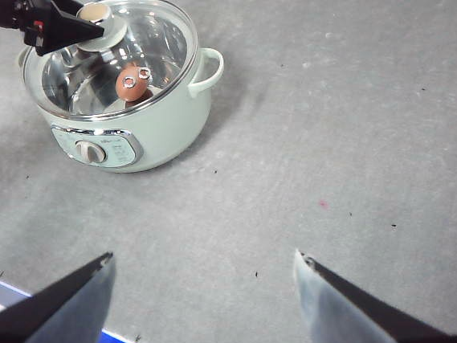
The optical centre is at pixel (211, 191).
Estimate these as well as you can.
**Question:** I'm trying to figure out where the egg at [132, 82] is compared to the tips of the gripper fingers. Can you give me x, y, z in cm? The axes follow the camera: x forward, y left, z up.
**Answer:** 39.1, 11.3, 18.4

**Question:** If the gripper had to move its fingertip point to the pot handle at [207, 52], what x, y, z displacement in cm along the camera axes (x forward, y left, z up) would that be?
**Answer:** 35.2, 0.5, 21.2

